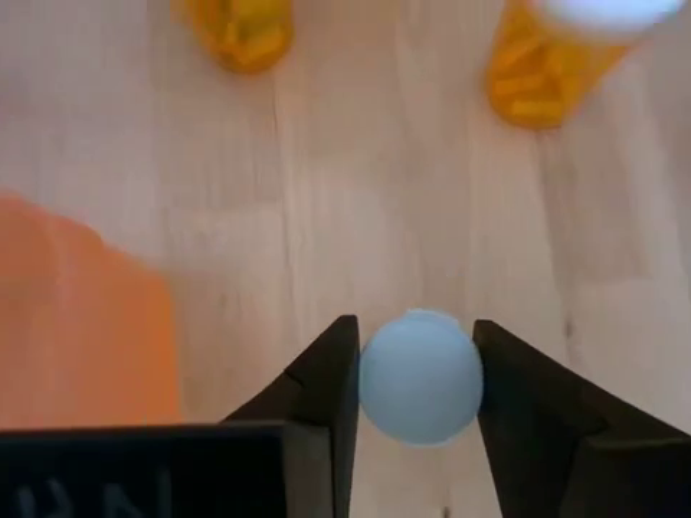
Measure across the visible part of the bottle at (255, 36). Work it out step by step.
Actual size ~ 3.4 cm
Opposite edges: (197, 36), (292, 36)
Size in pixels = 292 - 197 = 95 px
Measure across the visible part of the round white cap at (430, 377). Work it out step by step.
Actual size ~ 2.4 cm
Opposite edges: (360, 377), (481, 377)
Size in pixels = 481 - 360 = 121 px
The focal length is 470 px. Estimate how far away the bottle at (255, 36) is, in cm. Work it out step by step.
Depth = focal length * actual size / size in pixels = 470 * 3.4 / 95 = 16.8 cm
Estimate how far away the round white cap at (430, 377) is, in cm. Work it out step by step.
Depth = focal length * actual size / size in pixels = 470 * 2.4 / 121 = 9.3 cm
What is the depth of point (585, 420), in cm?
6.3
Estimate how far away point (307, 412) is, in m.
0.064
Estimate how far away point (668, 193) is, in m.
0.174
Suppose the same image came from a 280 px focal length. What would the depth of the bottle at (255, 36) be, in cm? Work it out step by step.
Depth = focal length * actual size / size in pixels = 280 * 3.4 / 95 = 10.0 cm
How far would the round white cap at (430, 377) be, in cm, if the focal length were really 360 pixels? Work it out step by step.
Depth = focal length * actual size / size in pixels = 360 * 2.4 / 121 = 7.1 cm
